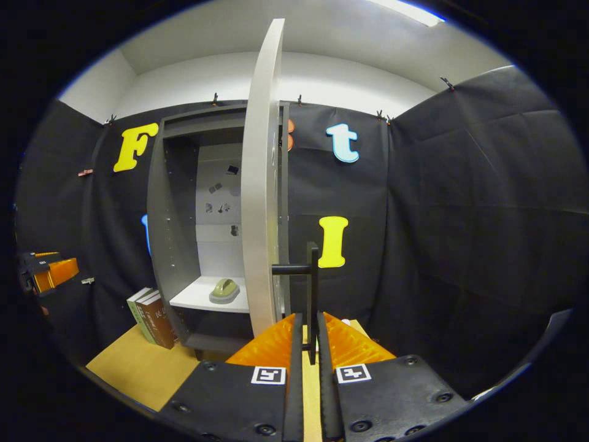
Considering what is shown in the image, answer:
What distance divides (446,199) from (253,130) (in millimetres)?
874

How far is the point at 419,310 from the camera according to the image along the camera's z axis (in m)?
0.765

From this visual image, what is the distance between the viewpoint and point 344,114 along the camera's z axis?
1013mm

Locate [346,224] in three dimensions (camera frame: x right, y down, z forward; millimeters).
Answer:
(289, 20, 1055)

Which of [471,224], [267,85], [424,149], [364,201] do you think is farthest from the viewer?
[364,201]

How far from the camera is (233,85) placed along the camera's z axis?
821 millimetres

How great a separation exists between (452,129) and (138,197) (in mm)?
1393

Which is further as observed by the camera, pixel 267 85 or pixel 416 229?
pixel 416 229

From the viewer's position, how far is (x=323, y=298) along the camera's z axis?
1066mm

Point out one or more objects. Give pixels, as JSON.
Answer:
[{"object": "black door handle", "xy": [311, 288]}]

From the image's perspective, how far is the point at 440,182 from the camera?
0.701 metres

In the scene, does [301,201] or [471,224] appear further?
[301,201]

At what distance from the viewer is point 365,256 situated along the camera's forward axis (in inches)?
43.25

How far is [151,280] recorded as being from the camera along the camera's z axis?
653 millimetres

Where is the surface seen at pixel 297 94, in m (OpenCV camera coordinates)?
(0.006, -0.870, 0.959)

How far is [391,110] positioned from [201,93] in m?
1.247

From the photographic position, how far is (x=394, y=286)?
1.005m

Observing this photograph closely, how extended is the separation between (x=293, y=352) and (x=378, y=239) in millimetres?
1142
